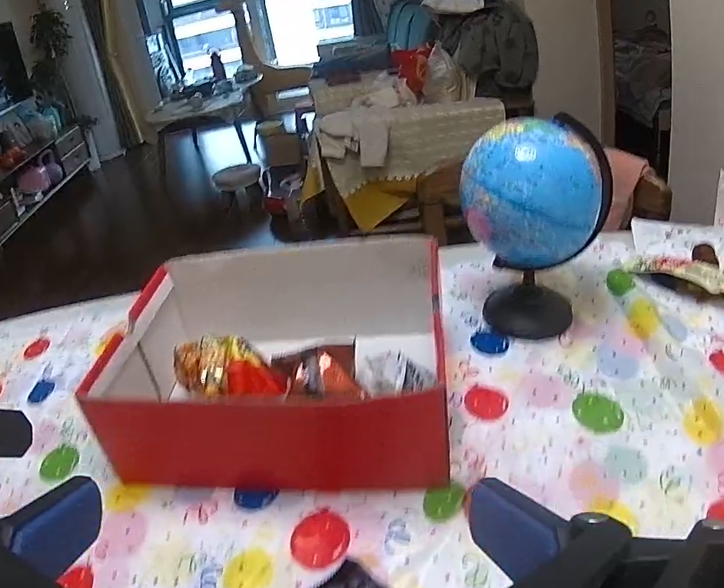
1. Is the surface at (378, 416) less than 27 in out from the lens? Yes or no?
yes
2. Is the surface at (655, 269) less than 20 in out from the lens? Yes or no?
no
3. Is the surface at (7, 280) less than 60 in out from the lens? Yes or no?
no
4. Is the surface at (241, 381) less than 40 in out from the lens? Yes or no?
yes
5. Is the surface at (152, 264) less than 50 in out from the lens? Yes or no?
no
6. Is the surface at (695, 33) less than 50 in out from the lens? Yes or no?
yes
